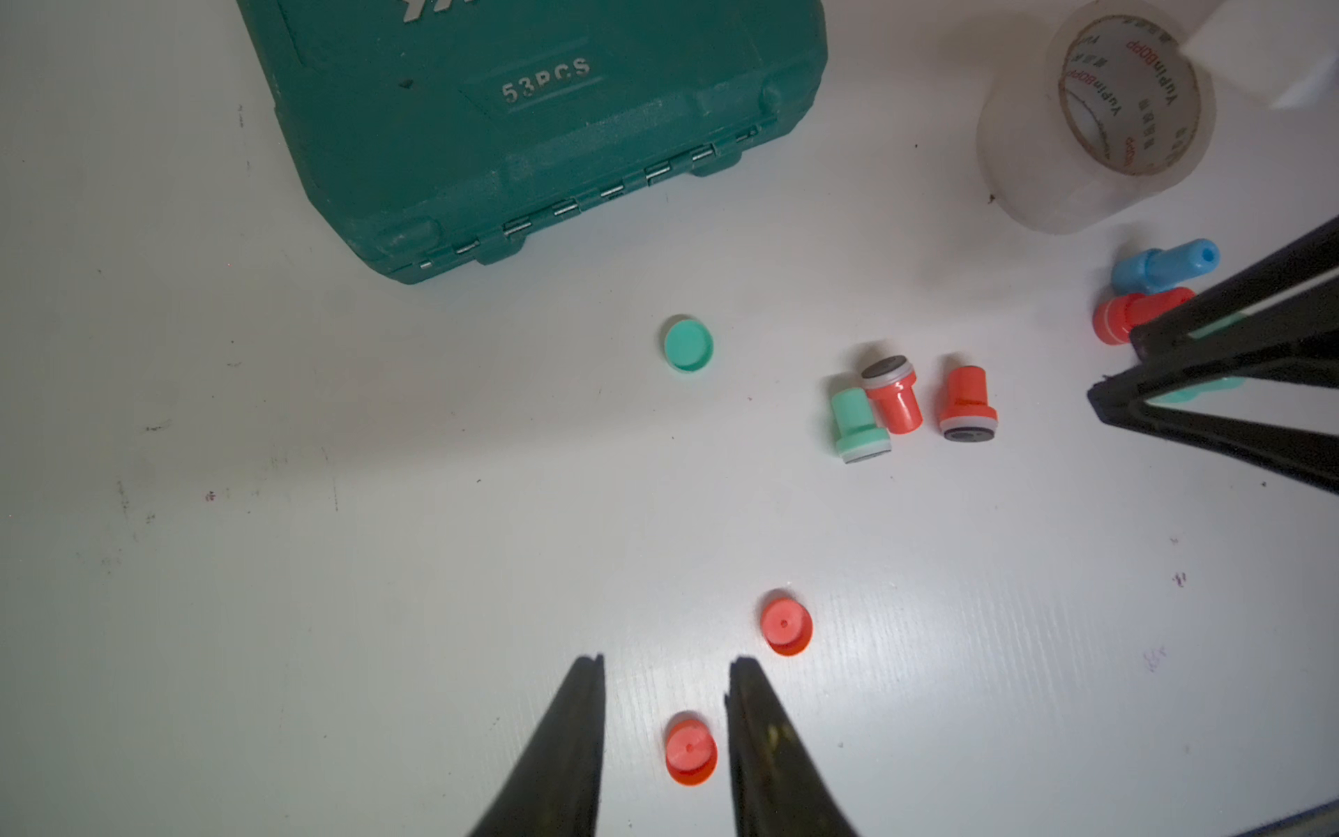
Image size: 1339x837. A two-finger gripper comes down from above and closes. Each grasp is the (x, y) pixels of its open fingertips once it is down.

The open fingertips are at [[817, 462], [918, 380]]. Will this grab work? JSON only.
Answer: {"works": true}

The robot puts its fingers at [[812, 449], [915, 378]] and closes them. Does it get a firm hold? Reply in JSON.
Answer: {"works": true}

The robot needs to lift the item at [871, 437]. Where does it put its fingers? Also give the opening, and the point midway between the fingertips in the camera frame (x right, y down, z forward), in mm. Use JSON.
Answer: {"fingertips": [[838, 363], [891, 464]], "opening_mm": 59, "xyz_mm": [107, -2, 254]}

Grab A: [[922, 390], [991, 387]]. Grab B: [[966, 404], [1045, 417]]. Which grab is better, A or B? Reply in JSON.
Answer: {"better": "A", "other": "finger_hits_object"}

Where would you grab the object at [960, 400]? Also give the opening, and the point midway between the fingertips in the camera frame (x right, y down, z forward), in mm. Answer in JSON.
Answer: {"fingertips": [[952, 343], [967, 469]], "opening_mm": 66, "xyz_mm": [162, -6, 260]}

